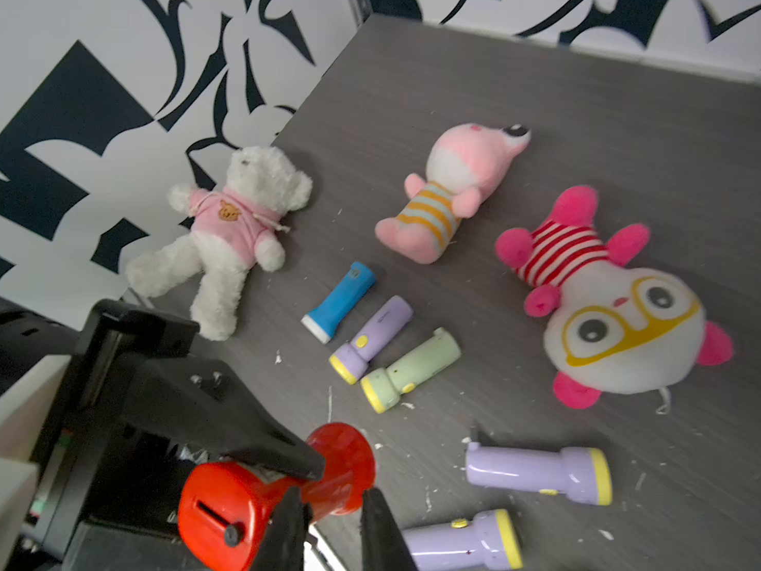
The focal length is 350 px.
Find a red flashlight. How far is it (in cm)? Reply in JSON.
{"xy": [232, 494], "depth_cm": 12.5}
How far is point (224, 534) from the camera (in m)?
0.12
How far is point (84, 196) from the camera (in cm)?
57.6
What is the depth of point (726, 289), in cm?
34.9
